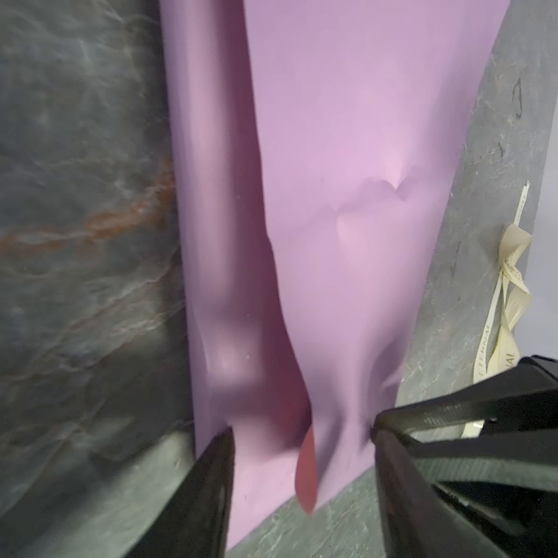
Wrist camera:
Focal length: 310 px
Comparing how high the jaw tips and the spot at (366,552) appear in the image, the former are higher.
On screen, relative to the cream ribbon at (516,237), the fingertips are lower.
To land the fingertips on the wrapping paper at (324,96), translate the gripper 0.8 cm right, 9.0 cm up and 3.1 cm forward.
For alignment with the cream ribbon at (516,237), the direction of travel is right.
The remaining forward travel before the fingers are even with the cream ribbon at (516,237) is 27.2 cm.
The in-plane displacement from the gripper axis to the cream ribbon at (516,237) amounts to 25.2 cm right and 3.7 cm down.
